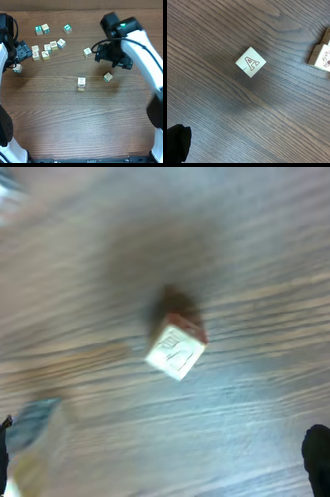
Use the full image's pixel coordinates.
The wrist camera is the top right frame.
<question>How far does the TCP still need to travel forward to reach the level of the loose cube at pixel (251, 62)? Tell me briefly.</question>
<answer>11 centimetres more.</answer>
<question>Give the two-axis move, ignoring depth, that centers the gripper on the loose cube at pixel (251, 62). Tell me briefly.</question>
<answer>Roughly 1 centimetre to the left and 1 centimetre up.</answer>
